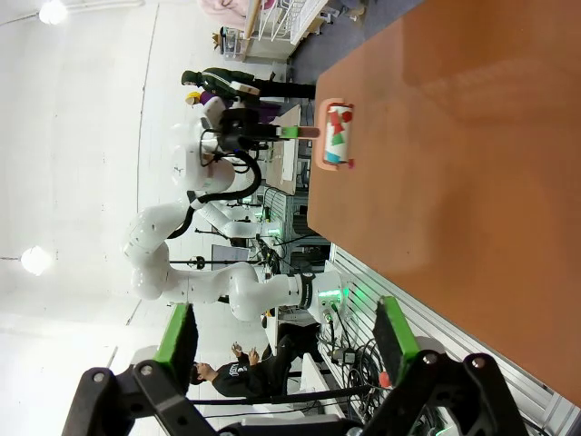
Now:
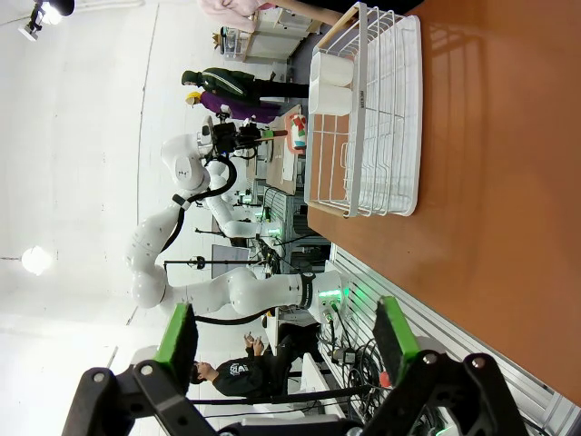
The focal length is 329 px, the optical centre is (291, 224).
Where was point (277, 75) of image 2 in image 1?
[277, 75]
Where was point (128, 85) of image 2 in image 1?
[128, 85]
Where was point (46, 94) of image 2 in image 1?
[46, 94]
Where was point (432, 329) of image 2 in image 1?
[432, 329]
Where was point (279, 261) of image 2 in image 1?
[278, 261]
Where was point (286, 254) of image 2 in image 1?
[286, 254]
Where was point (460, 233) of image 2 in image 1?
[460, 233]
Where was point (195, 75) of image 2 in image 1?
[195, 75]
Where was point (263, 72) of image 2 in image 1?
[263, 72]
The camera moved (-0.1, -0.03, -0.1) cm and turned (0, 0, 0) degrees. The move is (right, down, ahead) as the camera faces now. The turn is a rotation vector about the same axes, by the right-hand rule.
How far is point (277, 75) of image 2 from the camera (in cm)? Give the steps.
Same point in image 1: (277, 75)
Lens distortion: too large to triangulate
Depth ≈ 391.1 cm
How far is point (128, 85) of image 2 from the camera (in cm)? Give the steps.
Same point in image 1: (128, 85)
Lens distortion: too large to triangulate
Depth ≈ 322.2 cm
